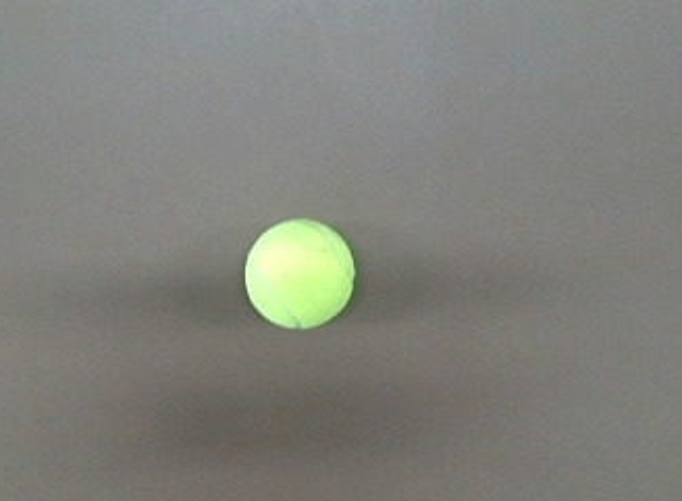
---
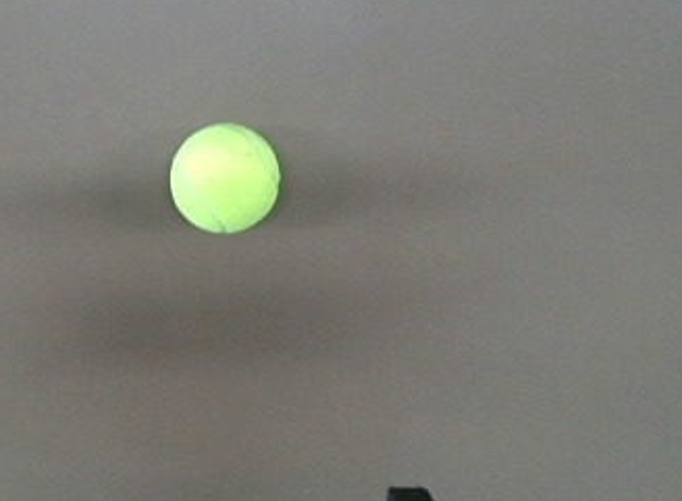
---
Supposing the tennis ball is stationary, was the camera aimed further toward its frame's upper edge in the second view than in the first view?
no
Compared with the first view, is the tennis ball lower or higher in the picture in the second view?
higher
